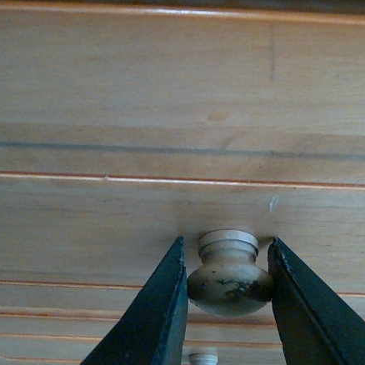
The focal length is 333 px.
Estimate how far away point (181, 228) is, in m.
0.096
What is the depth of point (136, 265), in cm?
11.5
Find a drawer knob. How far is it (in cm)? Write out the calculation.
Location: (230, 274)
Endpoints: (230, 229), (230, 315)
Apparent span = 315 - 229 = 86 px
True span ≈ 2.3 cm
Depth = focal length * true span / apparent span = 333 * 2.3 / 86 = 8.9 cm
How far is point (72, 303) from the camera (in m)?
0.150
